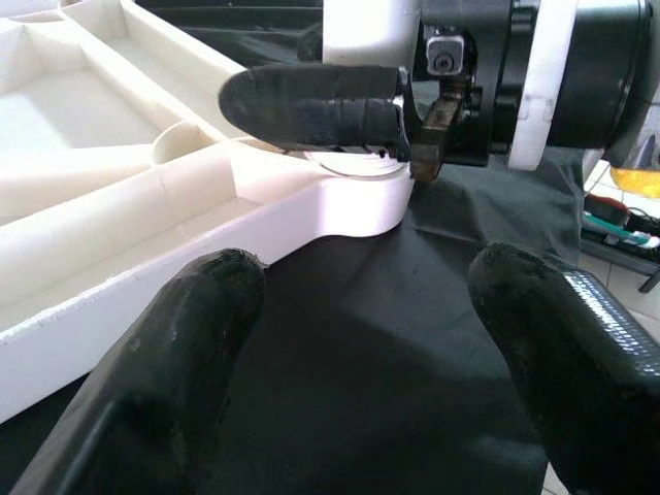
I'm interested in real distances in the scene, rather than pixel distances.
how far away is the spot at 558,457 from the spot at 149,129 -> 25.5 centimeters
Say how far the spot at 601,448 is from the spot at 470,51. -> 10.1 centimeters
How much extra depth does the spot at 350,426 have over the spot at 558,457? -> 8.0 centimeters
Which is at less depth: the spot at 104,318 or the spot at 601,448? -> The spot at 601,448
Is the separation between the spot at 427,454 and the camera under 25 centimeters? -> Yes
